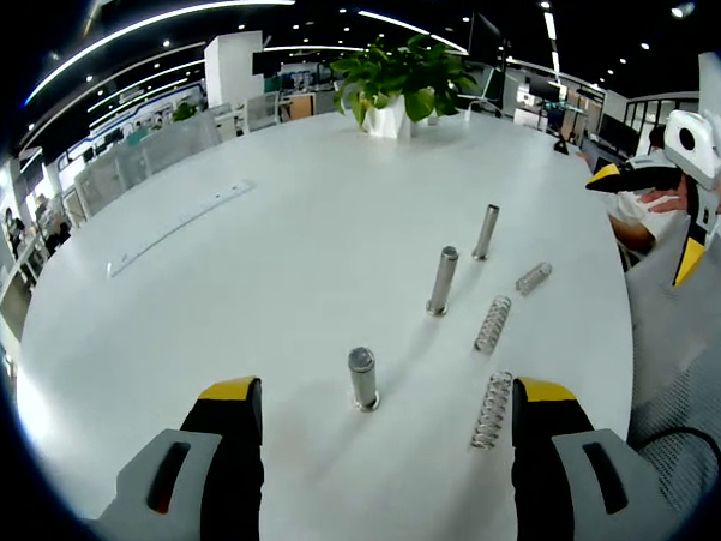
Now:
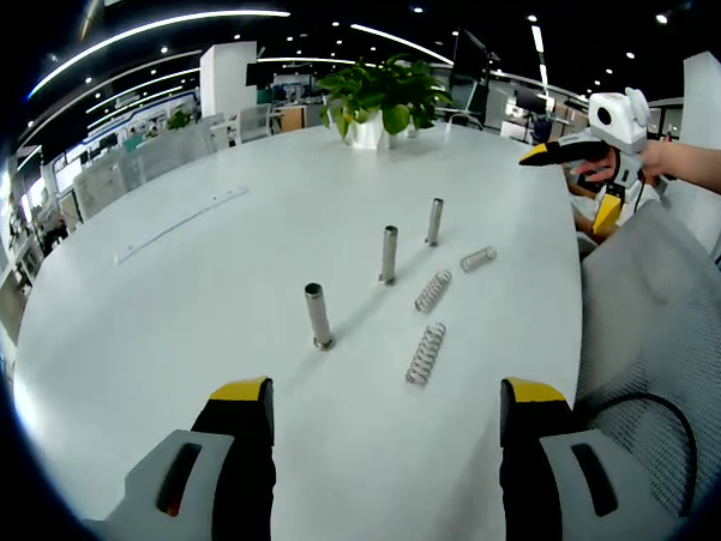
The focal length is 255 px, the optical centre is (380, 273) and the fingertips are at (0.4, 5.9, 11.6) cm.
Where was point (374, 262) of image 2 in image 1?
[415, 277]
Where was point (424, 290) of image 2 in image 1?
[483, 326]
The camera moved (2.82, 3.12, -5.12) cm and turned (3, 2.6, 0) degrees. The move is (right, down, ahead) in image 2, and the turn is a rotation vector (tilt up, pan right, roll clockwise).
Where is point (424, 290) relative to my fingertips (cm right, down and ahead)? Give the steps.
In image 1: (483, 326)
Lens distortion: small
With the camera's turn undone = (483, 326) rotated by (-3, -2.6, 0) degrees = (471, 339)
Disparity in y = 339 - 290 = 49 px
Pixels from centre = 339 - 273 = 66 px
Depth = (focal length × move down - pixels from centre × move ahead) / disparity = (255 × 3.12 - 66 × (-5.12)) / 49 = (795.6 - (-337.92)) / 49 = 1133.52 / 49 = 23.1 cm
Right of the camera = (x - centre x) × depth / focal length = (424 - 380) × 23.1 / 255 = 4.0 cm
Down from the camera = (y - centre y) × depth / focal length = (290 - 273) × 23.1 / 255 = 1.5 cm
Offset = (right, down, depth) - fingertips = (4.0, 1.5, 23.1) - (0.4, 5.9, 11.6) = (3.6, -4.4, 11.5) cm
Would closing now pinch that exact spot? no
